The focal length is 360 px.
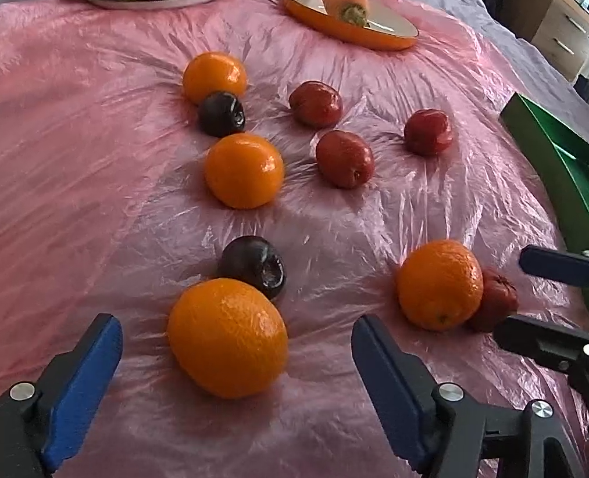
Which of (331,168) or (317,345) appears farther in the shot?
(331,168)

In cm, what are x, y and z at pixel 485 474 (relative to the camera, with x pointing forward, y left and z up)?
(12.0, -9.3, -10.7)

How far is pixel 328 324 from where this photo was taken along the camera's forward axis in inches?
5.64

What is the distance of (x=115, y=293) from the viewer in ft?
0.400

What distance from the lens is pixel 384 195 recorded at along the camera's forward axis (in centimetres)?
19.7

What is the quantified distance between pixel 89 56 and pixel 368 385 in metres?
0.243

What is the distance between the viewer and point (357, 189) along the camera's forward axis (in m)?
0.195

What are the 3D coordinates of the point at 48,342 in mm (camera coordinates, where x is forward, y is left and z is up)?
(103, 87, -40)

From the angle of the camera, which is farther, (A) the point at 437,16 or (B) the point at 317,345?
(A) the point at 437,16

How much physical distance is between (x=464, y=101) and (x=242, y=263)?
0.936ft

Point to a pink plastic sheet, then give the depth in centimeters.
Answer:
(29, 180), 13.1 centimeters

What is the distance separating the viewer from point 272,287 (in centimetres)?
13.9

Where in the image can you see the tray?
(539,140)

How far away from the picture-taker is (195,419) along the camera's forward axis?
108 mm

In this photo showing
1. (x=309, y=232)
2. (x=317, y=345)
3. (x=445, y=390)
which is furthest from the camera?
(x=309, y=232)

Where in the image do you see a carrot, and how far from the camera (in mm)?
(346, 18), 318 mm

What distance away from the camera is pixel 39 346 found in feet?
0.333

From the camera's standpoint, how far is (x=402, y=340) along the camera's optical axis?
15.4cm

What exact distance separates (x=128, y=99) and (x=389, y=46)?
0.914 feet

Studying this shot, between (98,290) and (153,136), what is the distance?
90 millimetres
